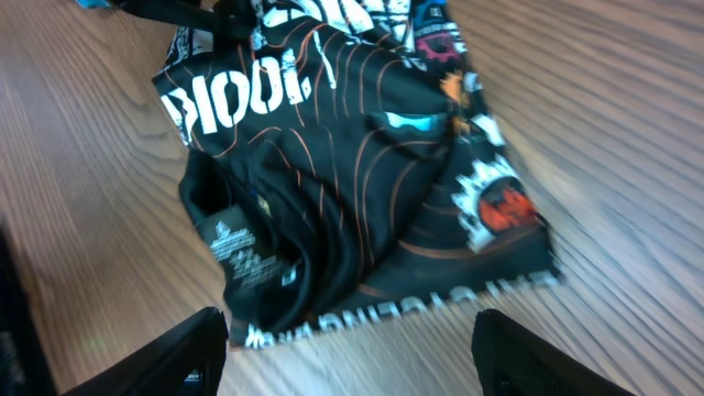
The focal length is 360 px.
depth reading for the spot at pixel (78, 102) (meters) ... 0.33
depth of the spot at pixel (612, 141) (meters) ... 0.17
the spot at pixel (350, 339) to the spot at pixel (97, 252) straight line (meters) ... 0.23
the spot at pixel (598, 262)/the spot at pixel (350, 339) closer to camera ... spot at pixel (598, 262)
